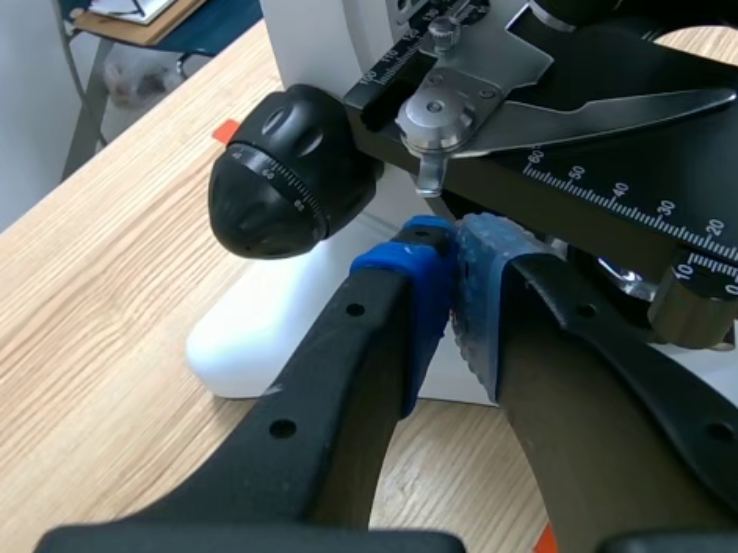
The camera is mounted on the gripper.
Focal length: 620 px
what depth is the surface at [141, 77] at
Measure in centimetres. Depth: 150.1 centimetres.
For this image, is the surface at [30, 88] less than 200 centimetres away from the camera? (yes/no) Yes.
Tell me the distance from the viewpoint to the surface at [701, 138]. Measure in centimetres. It's roughly 12.8 centimetres from the lens.
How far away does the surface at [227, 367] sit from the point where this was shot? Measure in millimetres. About 288 millimetres from the camera.
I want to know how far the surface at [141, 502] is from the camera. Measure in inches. Approximately 11.9 inches.
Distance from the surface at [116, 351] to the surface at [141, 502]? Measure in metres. Around 0.088 metres.
